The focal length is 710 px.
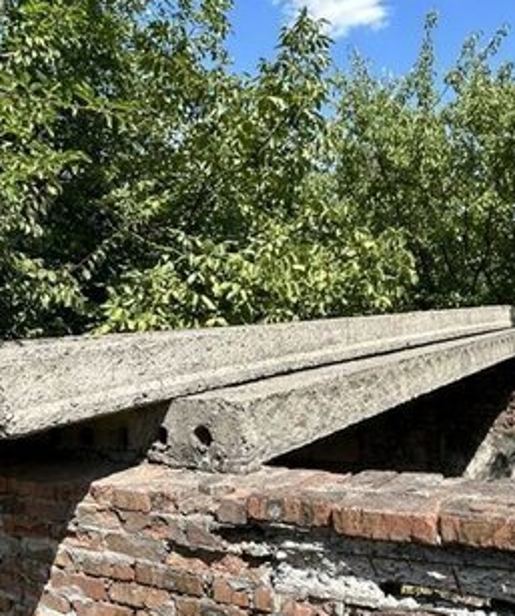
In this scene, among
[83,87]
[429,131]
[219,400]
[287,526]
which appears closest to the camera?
[287,526]

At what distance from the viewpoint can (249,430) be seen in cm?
232

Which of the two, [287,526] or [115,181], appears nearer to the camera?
[287,526]

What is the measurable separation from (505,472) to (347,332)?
5839mm

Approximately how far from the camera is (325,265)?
631 centimetres

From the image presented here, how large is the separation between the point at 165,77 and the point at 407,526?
567cm

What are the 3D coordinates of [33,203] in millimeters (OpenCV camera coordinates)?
(-1610, -713, 5338)

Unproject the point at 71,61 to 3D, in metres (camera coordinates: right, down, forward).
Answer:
(-1.53, -1.98, 6.34)

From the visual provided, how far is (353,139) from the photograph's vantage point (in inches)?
419

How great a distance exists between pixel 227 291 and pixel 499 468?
5616mm

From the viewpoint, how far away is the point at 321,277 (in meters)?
5.99

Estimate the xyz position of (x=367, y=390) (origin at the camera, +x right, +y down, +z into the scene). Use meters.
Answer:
(0.54, 0.41, 3.46)

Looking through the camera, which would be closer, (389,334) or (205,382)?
(205,382)

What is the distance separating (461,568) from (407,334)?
394 centimetres

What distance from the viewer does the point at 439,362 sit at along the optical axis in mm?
4887

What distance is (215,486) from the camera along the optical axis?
218 cm

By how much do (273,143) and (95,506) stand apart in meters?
4.60

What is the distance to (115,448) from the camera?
2.63 meters

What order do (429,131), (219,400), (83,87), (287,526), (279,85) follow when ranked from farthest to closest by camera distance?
(429,131)
(279,85)
(83,87)
(219,400)
(287,526)

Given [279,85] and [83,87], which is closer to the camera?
[83,87]

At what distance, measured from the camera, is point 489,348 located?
21.1ft

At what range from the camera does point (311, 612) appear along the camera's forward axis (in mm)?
1945

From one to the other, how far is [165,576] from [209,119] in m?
4.95
